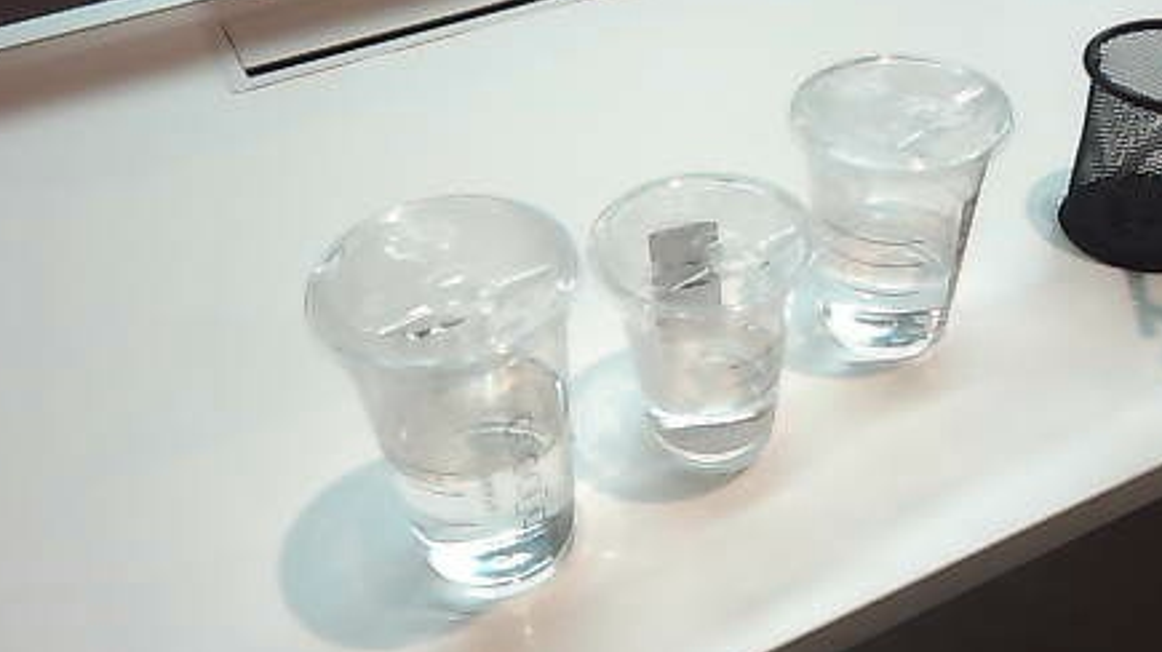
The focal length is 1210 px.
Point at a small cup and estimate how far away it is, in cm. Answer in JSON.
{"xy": [698, 252], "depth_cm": 49.4}
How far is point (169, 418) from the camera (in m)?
0.586
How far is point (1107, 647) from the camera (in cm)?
127.5
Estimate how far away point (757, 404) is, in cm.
50.9
